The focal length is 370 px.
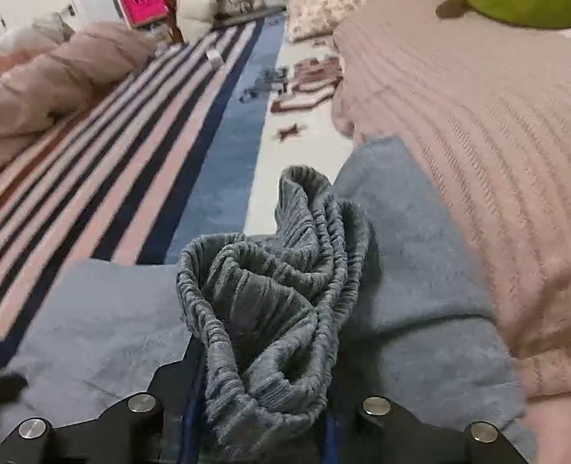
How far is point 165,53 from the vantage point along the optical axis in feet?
3.540

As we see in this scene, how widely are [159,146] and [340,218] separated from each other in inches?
16.55

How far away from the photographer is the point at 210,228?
0.306m

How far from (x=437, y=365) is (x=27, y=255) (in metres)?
0.431

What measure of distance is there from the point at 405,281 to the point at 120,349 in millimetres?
154

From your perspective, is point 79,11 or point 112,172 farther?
point 79,11

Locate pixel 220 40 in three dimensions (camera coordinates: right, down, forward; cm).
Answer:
(-18.3, -57.9, 98.2)

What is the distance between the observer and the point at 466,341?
101 millimetres

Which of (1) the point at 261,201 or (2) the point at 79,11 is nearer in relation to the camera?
(1) the point at 261,201

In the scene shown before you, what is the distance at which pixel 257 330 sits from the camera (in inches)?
3.91

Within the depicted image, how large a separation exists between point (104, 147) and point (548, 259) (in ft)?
2.019

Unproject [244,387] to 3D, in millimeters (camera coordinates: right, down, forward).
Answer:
(-10, 39, 85)

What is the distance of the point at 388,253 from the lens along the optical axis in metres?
0.126

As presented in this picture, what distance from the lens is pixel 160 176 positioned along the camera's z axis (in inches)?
16.03

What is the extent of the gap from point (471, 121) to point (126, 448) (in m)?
0.213

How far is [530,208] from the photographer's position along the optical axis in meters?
0.134

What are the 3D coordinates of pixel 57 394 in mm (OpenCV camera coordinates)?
(-126, 92, 161)

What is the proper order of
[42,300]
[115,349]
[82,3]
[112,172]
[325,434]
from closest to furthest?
1. [325,434]
2. [115,349]
3. [42,300]
4. [112,172]
5. [82,3]

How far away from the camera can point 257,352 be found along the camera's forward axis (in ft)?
0.324

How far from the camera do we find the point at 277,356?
8.7 centimetres

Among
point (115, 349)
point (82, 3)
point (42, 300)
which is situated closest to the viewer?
point (115, 349)

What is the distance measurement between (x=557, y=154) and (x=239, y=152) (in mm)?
326

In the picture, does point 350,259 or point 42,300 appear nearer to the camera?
point 350,259
